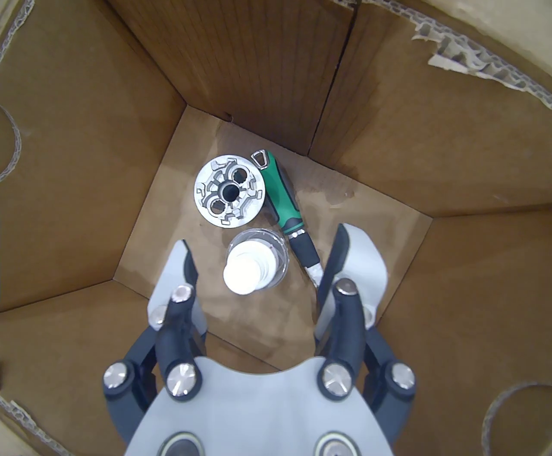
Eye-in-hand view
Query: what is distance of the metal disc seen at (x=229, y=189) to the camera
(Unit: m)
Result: 0.169 meters
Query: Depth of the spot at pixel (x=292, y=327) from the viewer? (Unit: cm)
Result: 22.1 centimeters
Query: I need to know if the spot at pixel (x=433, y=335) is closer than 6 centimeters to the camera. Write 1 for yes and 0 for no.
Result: 0
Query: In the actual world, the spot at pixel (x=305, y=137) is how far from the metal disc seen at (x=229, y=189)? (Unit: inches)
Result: 3.1 inches
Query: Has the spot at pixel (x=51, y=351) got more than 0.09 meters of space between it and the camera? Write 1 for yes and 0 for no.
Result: 1
